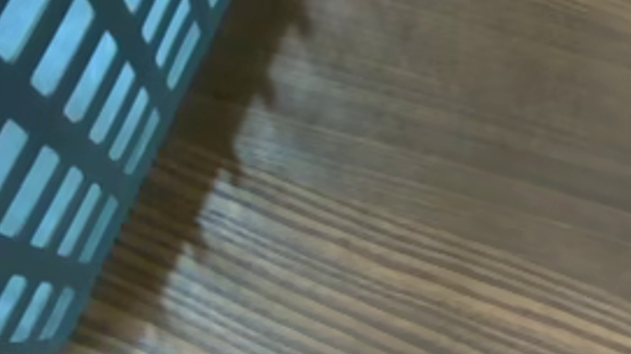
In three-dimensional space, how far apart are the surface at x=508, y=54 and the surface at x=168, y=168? 159 millimetres
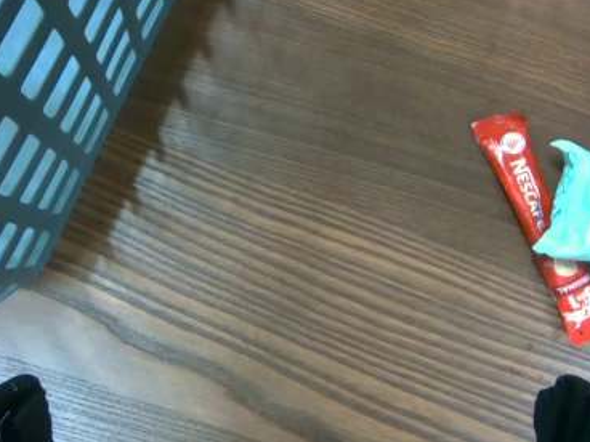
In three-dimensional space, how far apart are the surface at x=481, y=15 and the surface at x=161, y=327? 296 millimetres
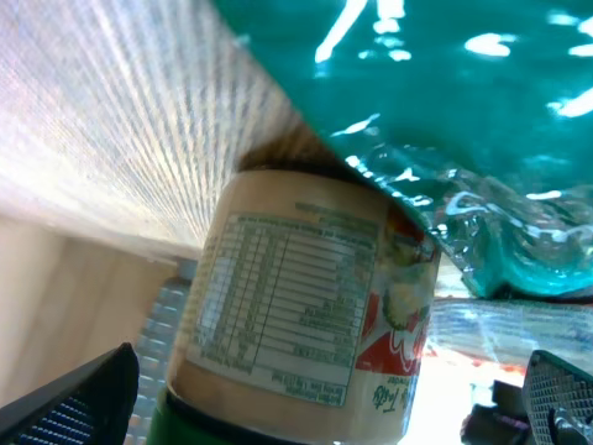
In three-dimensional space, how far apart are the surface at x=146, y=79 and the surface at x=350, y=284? 59 millimetres
